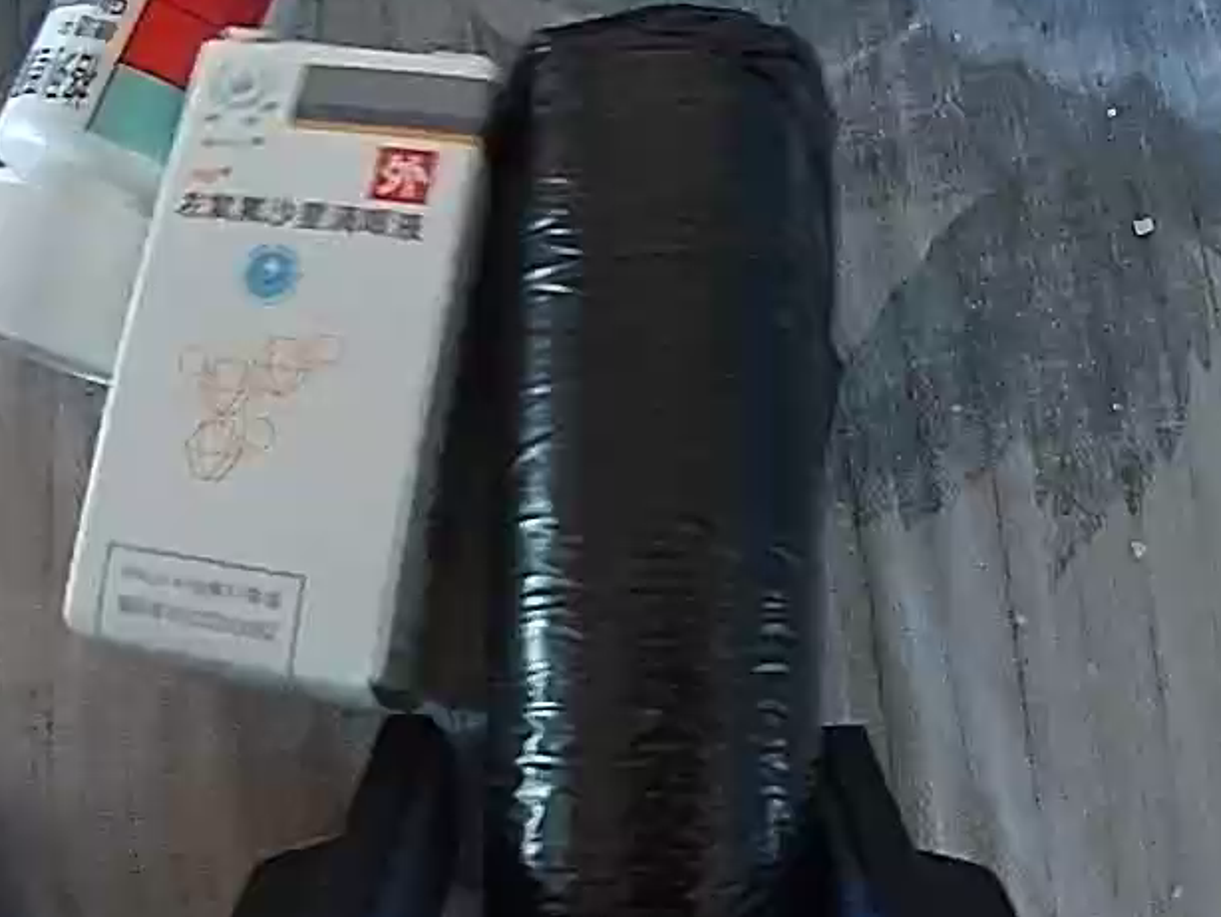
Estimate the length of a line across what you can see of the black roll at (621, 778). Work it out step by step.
Actual size ≈ 2.7 cm
Endpoints: (495, 777), (807, 781)
Size in pixels = √((807 − 495)² + (781 − 777)²) = 312 px
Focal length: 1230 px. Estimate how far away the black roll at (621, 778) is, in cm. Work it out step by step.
Distance = focal length × actual size ÷ size in pixels = 1230 × 2.7 ÷ 312 = 10.6 cm
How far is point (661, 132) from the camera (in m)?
0.109
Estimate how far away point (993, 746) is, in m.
0.131
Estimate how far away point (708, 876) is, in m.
0.098
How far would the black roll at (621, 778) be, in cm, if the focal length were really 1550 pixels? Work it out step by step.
Distance = focal length × actual size ÷ size in pixels = 1550 × 2.7 ÷ 312 = 13.4 cm
